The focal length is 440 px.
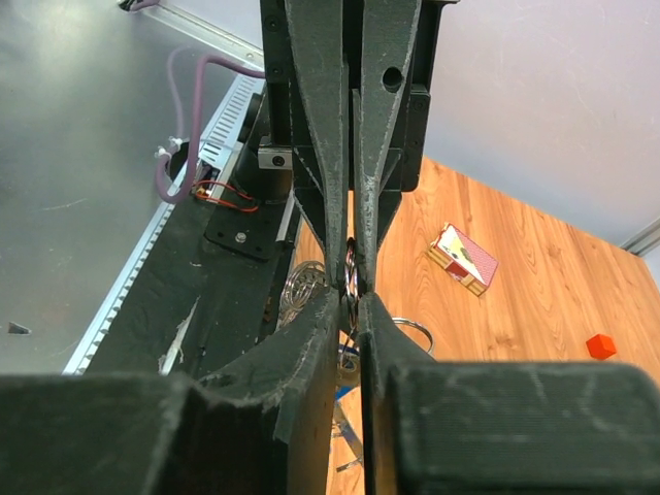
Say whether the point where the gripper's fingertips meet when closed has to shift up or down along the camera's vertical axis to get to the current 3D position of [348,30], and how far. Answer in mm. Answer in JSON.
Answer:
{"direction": "up", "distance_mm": 97}

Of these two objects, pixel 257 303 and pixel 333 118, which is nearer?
pixel 333 118

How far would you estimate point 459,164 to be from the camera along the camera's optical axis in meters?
0.809

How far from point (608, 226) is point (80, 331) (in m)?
0.926

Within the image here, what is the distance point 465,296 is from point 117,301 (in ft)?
1.287

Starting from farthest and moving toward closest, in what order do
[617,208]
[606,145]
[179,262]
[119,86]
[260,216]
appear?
1. [617,208]
2. [606,145]
3. [119,86]
4. [260,216]
5. [179,262]

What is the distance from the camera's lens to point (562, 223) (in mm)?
791

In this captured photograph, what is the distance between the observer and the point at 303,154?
0.195 metres

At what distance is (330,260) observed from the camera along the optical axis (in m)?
0.152

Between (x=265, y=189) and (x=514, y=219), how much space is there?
451mm

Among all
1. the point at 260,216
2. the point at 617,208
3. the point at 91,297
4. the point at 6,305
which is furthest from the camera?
the point at 617,208

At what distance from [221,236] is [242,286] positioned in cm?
5.8

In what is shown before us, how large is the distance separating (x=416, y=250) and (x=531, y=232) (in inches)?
10.81

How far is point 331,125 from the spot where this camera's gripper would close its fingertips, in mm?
62

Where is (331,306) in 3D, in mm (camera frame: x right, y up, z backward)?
(1, -17, -131)

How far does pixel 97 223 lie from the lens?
1.357 feet

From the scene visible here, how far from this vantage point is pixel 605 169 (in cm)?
77.2

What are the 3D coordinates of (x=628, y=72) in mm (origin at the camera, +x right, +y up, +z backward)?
(465, 273, -647)

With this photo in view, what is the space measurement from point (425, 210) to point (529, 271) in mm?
189

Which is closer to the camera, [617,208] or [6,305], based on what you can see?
[6,305]

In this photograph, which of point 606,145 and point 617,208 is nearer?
point 606,145

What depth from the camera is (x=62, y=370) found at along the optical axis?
1.086ft

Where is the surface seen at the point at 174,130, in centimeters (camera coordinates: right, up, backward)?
(-17.9, 13.6, -52.7)

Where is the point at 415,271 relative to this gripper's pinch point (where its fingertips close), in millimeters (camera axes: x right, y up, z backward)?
(101, -13, -398)

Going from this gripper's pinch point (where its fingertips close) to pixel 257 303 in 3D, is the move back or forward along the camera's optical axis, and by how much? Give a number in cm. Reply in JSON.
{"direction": "forward", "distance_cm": 28.0}

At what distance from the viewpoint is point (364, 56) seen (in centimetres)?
15.9

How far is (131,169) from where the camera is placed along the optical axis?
466mm
